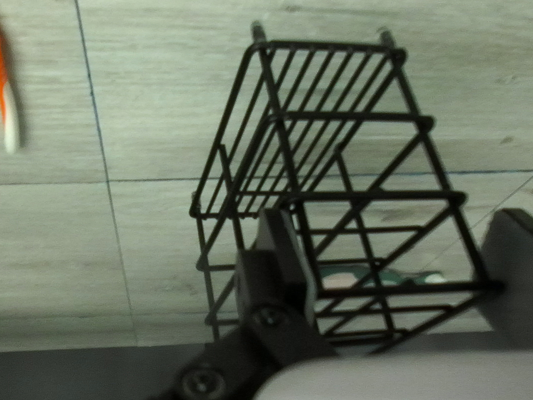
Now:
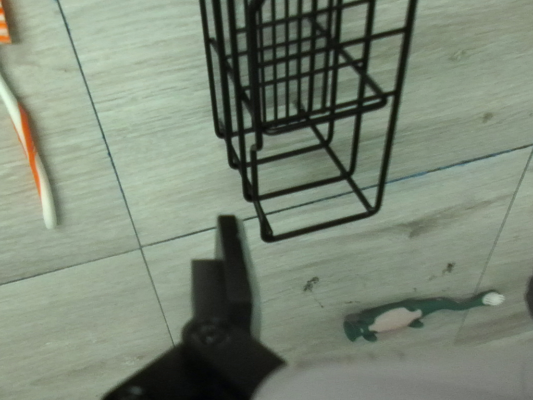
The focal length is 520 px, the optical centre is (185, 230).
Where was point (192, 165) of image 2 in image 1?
[183, 121]
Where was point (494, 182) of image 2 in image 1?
[484, 193]
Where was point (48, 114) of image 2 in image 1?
[27, 40]
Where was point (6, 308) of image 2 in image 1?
out of view
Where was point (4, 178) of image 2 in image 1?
out of view
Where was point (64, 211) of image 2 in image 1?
[29, 136]
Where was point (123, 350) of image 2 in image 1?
[71, 257]
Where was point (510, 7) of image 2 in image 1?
out of view
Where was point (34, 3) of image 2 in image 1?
out of view
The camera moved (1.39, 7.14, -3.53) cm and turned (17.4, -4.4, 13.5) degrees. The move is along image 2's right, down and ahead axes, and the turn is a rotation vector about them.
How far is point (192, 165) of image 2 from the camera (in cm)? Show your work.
Same point in image 1: (183, 121)
Lens distortion: small
Corrected for the turn = (183, 121) rotated by (-17.4, 4.4, -13.5) degrees = (216, 278)
Shift in y = 278 − 165 = 113 px
Pixels from centre = 278 − 230 = 48 px
Depth = (focal length × move down − pixels from centre × move ahead) / shift = (520 × 7.14 − 48 × (-3.53)) / 113 = (3712.8 − (-169.44)) / 113 = 3882.24 / 113 = 34.4 cm
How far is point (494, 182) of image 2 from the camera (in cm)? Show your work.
Same point in image 1: (484, 193)
Lens distortion: small
Corrected for the turn = (484, 193) rotated by (-17.4, 4.4, -13.5) degrees = (542, 275)
Shift in y = 275 − 182 = 93 px
Pixels from centre = 275 − 230 = 45 px
Depth = (focal length × move down − pixels from centre × move ahead) / shift = (520 × 7.14 − 45 × (-3.53)) / 93 = (3712.8 − (-158.85)) / 93 = 3871.65 / 93 = 41.6 cm
